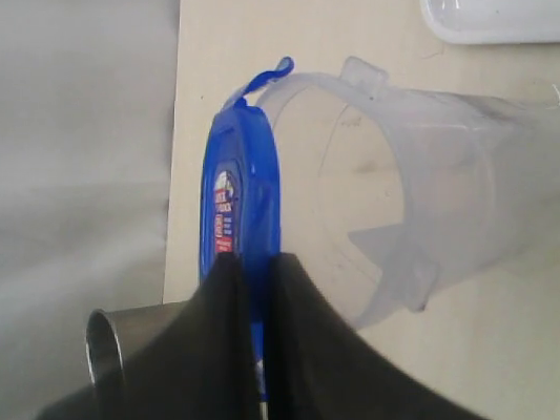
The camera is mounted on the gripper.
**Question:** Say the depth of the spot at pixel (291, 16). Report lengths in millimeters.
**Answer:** 411

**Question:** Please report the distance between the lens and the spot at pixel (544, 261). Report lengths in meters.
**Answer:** 0.276

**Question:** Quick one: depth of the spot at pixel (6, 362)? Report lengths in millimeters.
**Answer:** 549

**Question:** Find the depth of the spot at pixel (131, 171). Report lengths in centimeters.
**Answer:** 57.7

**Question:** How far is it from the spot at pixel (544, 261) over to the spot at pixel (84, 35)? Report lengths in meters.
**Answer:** 0.453

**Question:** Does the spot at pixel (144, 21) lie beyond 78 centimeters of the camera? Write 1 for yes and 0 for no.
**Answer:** 0

